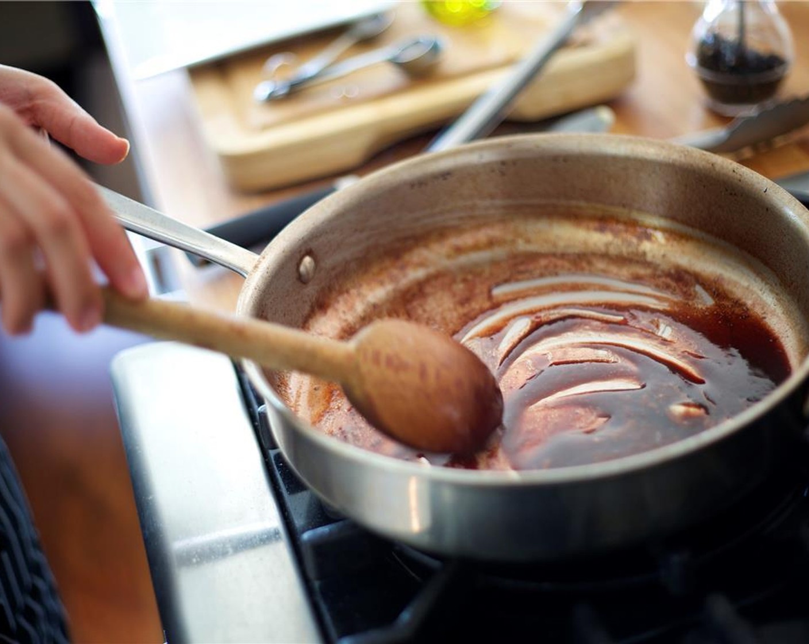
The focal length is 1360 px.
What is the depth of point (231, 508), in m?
0.643
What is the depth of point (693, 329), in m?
0.697
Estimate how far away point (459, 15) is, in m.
1.019
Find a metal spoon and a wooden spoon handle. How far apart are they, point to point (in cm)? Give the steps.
Metal spoon: at (392, 53), depth ~ 95.5 cm
Wooden spoon handle: at (233, 336), depth ~ 54.6 cm
Gap across the image ~ 20.3 cm
Depth gap = 95.5 - 54.6 = 40.9 cm
Straight-line distance = sqrt(gap across the image**2 + depth gap**2) = sqrt(20.3**2 + 40.9**2) = 45.7 cm
